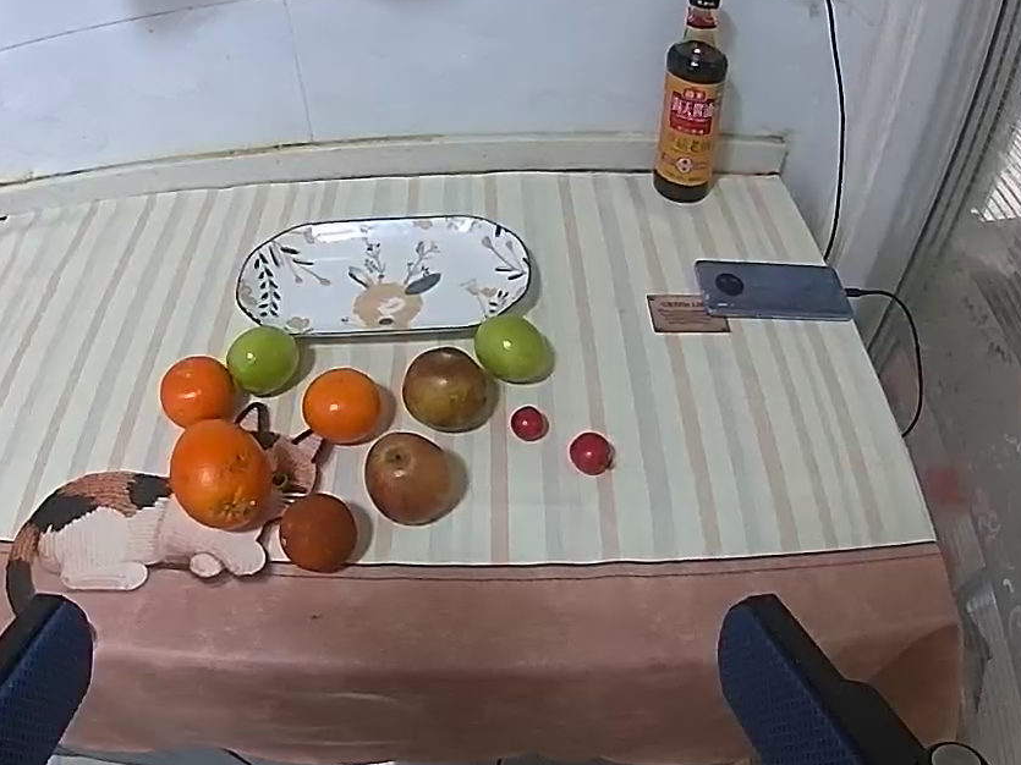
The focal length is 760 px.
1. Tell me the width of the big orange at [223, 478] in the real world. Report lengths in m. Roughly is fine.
Best guess: 0.08 m.
